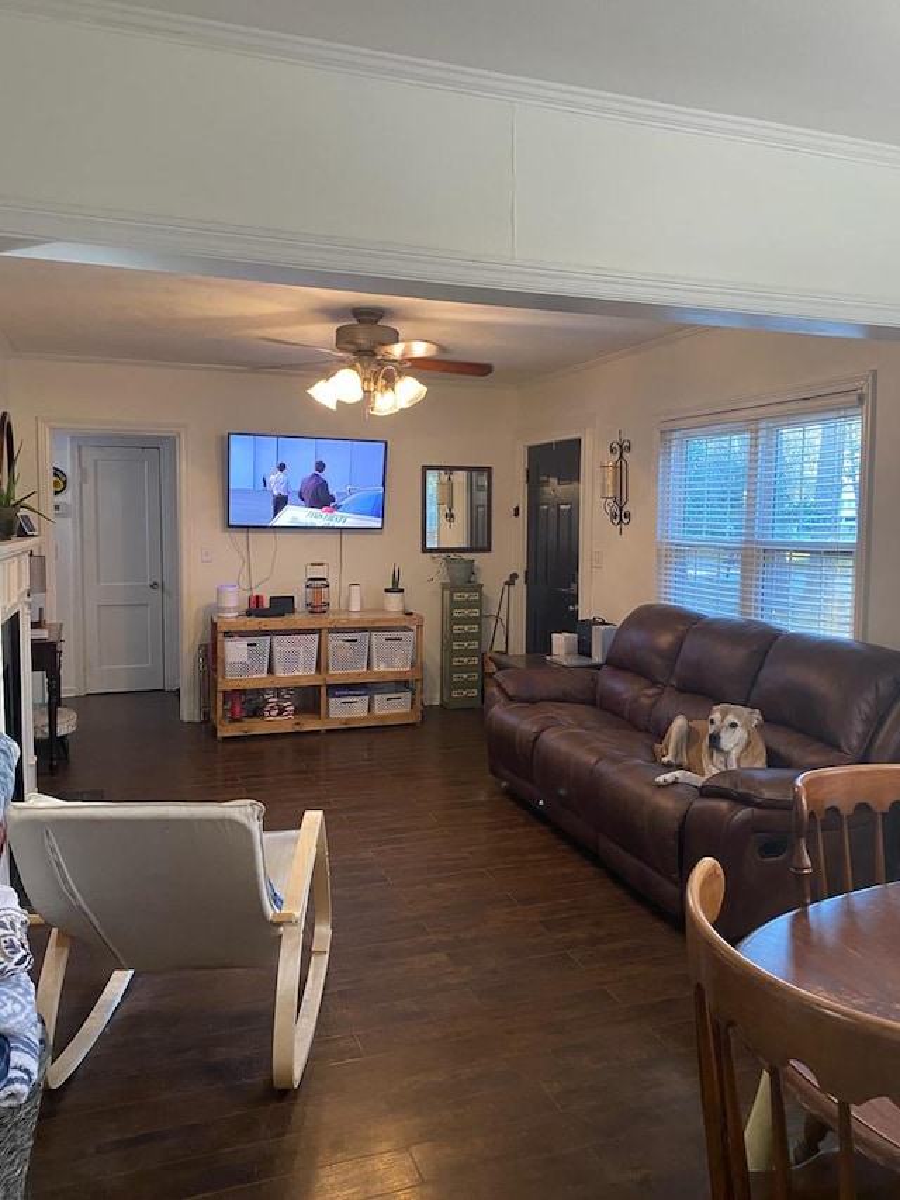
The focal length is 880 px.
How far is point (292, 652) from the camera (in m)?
6.277
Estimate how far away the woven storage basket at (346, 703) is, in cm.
644.1
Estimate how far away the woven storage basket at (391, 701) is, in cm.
656.2
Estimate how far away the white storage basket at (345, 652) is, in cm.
643.0
